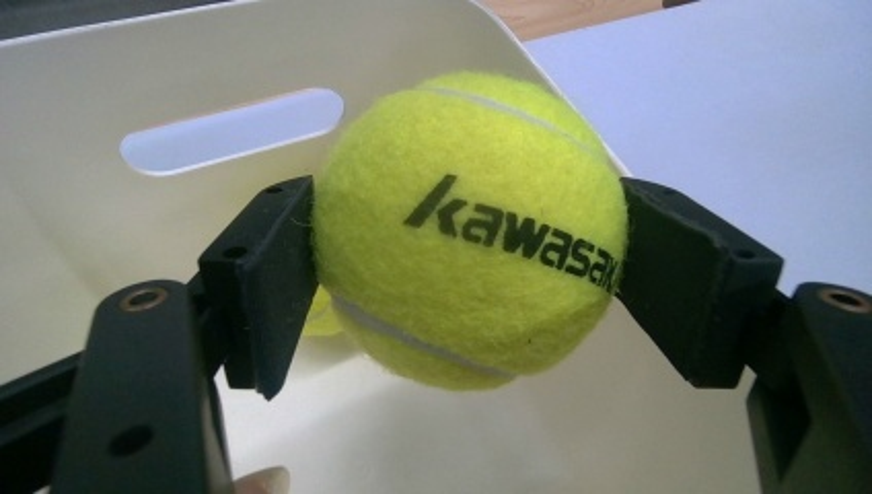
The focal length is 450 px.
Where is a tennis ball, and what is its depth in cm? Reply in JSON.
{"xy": [469, 210], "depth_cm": 6.3}
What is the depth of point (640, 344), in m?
0.146
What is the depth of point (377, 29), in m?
0.162
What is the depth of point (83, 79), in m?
0.137
